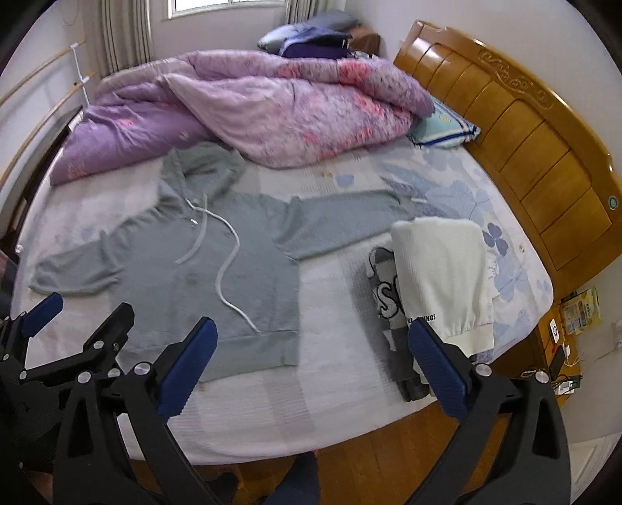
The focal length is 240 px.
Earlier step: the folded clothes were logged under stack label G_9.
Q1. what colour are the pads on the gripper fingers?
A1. The pads are dark blue.

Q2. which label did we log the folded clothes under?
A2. Stack label G_9

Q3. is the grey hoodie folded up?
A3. No, it's spread out on the bed.

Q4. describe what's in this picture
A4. Black grippers with padded fingers reach toward a bed with a hoodie laid out, folded clothes to the right, and a floral quilt bunched up near the far side.

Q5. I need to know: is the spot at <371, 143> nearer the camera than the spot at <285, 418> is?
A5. No

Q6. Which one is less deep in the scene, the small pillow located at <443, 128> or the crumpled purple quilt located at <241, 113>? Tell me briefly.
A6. The crumpled purple quilt is nearer.

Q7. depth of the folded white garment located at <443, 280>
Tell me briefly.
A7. 38.7 cm or so.

